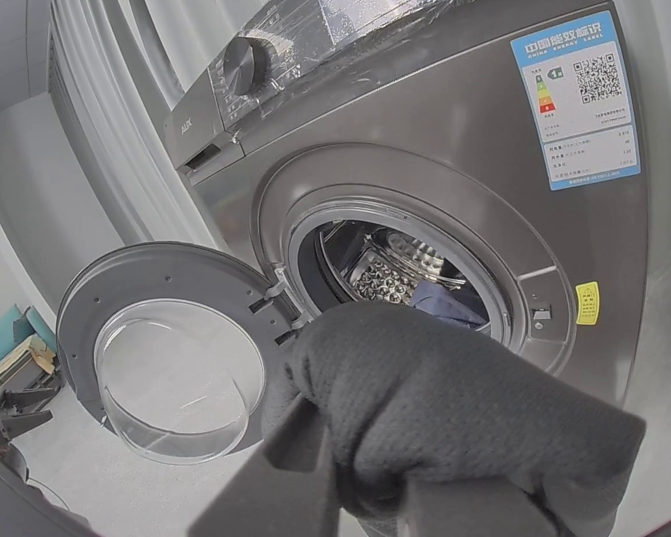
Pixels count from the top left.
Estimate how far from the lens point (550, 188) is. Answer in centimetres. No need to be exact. 18 cm
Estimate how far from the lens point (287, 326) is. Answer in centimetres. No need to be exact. 52 cm
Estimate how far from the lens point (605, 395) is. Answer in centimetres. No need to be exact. 28 cm
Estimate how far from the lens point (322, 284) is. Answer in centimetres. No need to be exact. 52 cm
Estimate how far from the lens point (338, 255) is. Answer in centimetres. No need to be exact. 62 cm
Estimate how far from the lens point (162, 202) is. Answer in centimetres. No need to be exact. 165 cm
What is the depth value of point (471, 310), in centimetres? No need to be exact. 49 cm
